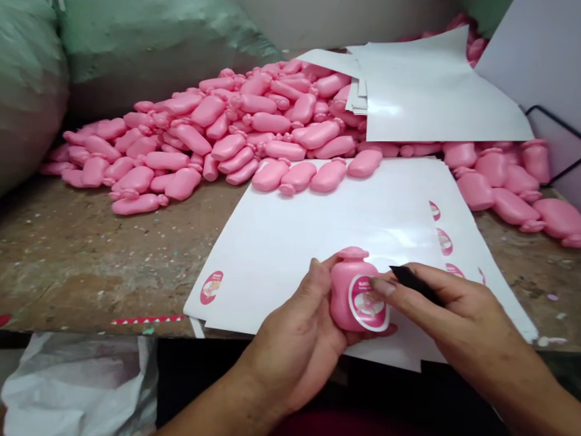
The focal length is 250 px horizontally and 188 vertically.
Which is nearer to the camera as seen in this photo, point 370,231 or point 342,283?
point 342,283

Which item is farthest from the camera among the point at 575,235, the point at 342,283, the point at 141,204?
the point at 141,204

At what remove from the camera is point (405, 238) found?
307mm

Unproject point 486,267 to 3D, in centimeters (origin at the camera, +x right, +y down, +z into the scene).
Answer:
(21.5, 7.1, 28.1)

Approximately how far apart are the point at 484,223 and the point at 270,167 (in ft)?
1.059

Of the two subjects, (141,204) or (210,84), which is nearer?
(141,204)

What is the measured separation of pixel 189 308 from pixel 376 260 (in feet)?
0.739

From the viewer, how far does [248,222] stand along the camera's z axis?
1.116 feet

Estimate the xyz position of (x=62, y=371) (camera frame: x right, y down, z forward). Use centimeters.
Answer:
(-38.5, 34.3, 42.0)

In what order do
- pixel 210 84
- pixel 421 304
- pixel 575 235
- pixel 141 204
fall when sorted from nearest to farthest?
pixel 421 304 → pixel 575 235 → pixel 141 204 → pixel 210 84

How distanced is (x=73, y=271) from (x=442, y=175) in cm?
57.1

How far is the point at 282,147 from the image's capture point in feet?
1.419

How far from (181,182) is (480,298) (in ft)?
1.382

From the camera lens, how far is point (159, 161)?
16.99 inches

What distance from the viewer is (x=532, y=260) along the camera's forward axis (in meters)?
0.302

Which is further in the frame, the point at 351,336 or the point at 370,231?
the point at 370,231

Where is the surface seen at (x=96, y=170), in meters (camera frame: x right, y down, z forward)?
(-0.356, -0.116, 0.450)

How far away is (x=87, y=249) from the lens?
1.235ft

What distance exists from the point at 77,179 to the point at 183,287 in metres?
0.364

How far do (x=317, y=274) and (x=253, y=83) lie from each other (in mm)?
501

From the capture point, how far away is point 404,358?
0.223 m

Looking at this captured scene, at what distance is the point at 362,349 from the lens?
0.234 meters

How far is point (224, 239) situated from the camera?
0.331 meters
